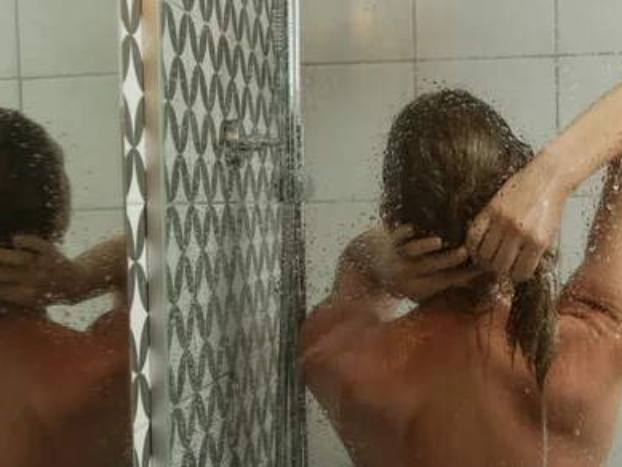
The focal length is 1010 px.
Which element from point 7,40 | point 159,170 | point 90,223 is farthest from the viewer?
point 159,170

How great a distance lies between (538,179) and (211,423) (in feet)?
1.61

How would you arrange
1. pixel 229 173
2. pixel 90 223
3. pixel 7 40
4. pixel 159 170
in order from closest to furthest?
pixel 7 40 → pixel 90 223 → pixel 159 170 → pixel 229 173

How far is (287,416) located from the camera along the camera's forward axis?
4.27 feet

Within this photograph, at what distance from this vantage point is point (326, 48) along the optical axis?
1.28 meters

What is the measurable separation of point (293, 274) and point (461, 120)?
0.29m

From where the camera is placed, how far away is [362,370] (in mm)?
1306

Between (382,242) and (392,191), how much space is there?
2.6 inches

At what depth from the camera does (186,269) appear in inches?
41.4

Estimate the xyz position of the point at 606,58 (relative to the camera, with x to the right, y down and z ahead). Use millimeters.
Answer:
(358, -212, 1246)

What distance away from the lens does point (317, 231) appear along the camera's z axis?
1.30m

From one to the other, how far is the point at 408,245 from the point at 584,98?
28 centimetres

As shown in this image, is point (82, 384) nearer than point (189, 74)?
Yes

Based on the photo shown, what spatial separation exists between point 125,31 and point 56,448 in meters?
0.38

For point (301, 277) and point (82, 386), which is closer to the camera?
point (82, 386)

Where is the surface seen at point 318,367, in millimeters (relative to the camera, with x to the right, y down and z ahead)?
(10, 172, 1310)

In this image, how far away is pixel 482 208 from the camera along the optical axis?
1251 millimetres

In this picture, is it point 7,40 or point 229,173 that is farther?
point 229,173

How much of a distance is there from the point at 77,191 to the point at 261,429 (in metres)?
0.57

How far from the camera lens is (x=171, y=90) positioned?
101 cm

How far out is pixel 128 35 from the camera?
0.92 metres

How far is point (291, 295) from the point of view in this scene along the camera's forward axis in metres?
1.31

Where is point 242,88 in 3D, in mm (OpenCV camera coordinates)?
(-83, -174, 1219)
